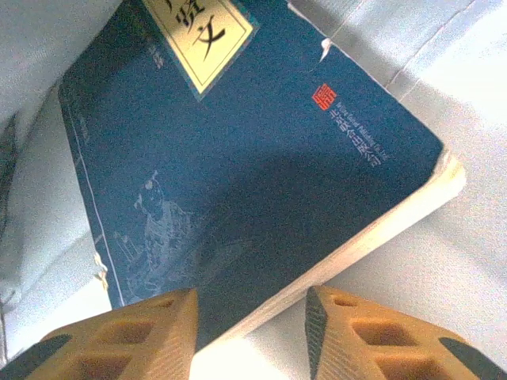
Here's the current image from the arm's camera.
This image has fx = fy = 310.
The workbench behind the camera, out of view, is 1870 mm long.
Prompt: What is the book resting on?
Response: The book is resting on a pale, whitish fabric-like surface.

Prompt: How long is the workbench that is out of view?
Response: 1870 mm

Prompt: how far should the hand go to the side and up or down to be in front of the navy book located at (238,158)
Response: I'd say 0.01 meters left and 0.04 meters up.

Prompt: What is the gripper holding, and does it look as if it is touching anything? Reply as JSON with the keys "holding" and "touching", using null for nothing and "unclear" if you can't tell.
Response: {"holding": null, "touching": "unclear"}

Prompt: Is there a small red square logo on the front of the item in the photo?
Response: Yes, there is a small red square logo on it.

